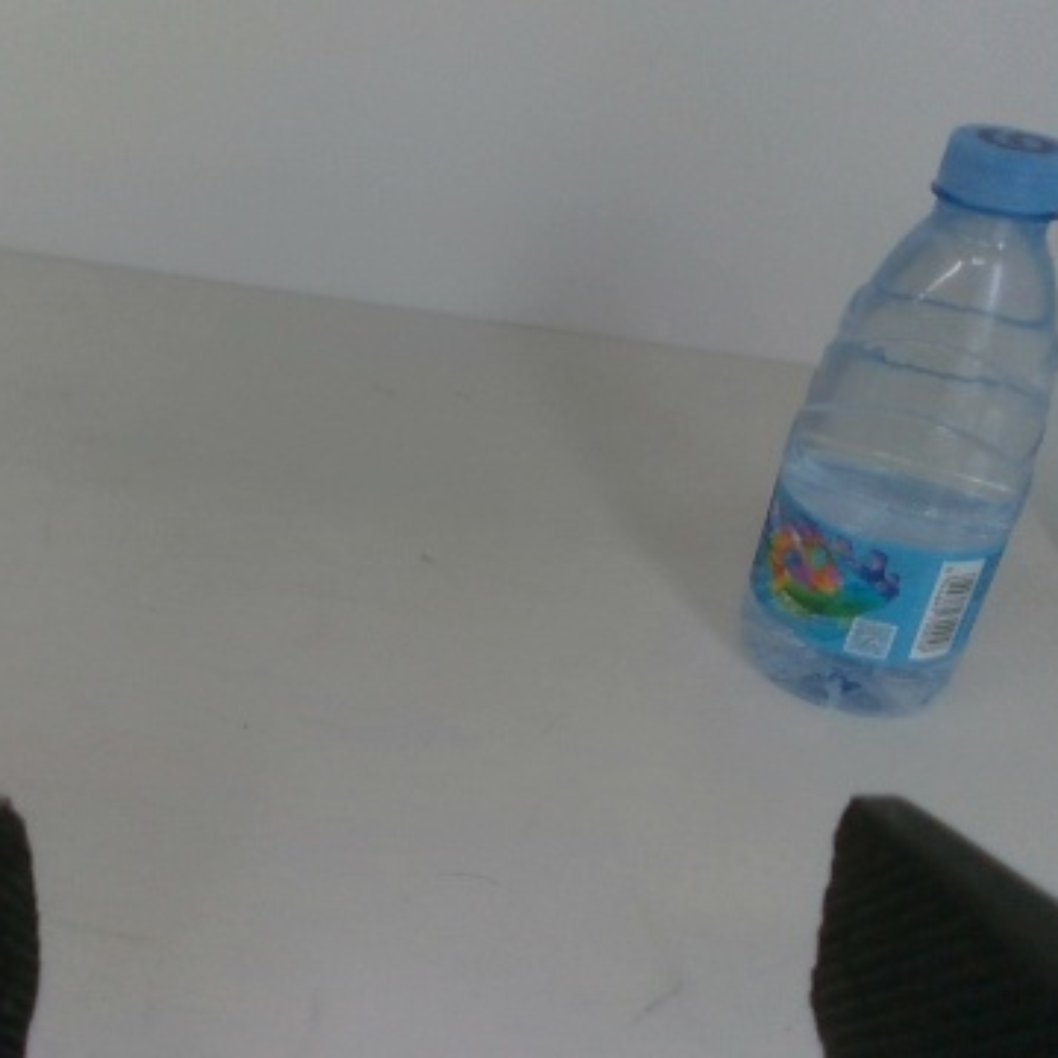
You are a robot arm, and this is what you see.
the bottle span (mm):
167
